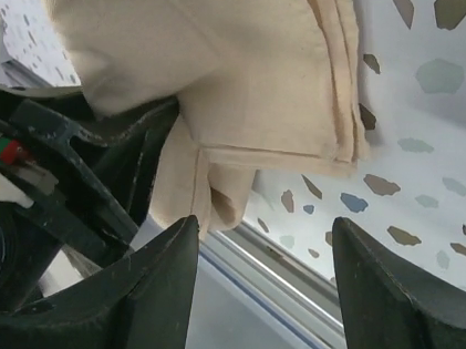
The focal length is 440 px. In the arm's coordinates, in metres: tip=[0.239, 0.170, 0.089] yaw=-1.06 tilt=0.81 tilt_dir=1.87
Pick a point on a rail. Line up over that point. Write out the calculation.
Rail: pixel (282, 281)
Spot straight below the gripper: (398, 126)
Offset right in the image ~ -0.069 m
Offset up in the image ~ -0.193 m
Image right, in the arm's axes = (cos(yaw), sin(yaw)) = (cos(-1.06), sin(-1.06)) = (0.489, -0.872)
Image up, in the arm's axes = (-sin(yaw), cos(yaw)) = (0.872, 0.489)
Move = offset right * image right + offset up * image up = -0.069 * (0.489, -0.872) + (-0.193) * (0.872, 0.489) = (-0.202, -0.034) m
New position = tip + move = (0.239, 0.170) + (-0.202, -0.034) = (0.037, 0.136) m
Length of the move = sqrt((-0.202)**2 + (-0.034)**2) = 0.205 m
Lined up before the move (within 0.02 m)? 0.205 >= 0.02, so no
